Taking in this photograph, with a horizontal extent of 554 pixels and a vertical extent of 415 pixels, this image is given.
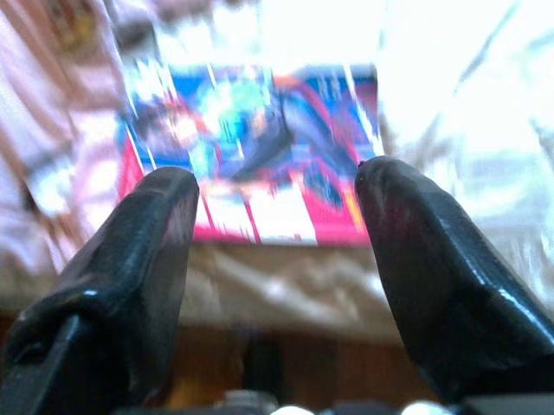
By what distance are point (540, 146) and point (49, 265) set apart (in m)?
0.427

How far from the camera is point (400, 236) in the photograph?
77mm

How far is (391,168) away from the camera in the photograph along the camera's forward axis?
85 mm

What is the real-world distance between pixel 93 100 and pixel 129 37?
0.082 m

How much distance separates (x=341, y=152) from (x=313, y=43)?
11.7cm

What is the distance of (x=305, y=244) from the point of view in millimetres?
278

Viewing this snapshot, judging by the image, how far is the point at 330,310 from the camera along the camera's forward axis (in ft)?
0.974

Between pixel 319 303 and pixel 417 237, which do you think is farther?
pixel 319 303

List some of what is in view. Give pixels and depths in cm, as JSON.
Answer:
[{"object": "magazine", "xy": [260, 146], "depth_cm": 28.9}]

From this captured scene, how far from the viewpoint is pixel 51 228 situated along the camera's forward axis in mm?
271

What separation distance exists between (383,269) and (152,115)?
25.8cm

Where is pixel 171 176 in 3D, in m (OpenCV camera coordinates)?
(-0.025, -0.007, 0.085)

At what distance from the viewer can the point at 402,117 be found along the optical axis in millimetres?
309

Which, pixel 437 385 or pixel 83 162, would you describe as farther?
pixel 83 162

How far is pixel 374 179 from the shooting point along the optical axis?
9.2 cm

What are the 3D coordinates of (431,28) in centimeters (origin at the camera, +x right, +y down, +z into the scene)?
(15.1, -16.9, 33.4)

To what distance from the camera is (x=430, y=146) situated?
30.2 centimetres

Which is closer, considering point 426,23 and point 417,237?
point 417,237
